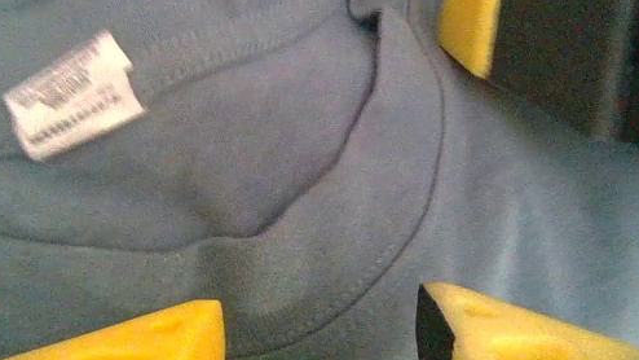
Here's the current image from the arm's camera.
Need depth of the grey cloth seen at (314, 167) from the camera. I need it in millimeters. 148 mm.
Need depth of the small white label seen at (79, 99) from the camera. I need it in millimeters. 130 mm.
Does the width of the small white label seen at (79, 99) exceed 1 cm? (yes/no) Yes.
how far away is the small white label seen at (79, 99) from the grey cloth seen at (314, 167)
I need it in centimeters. 7 cm.
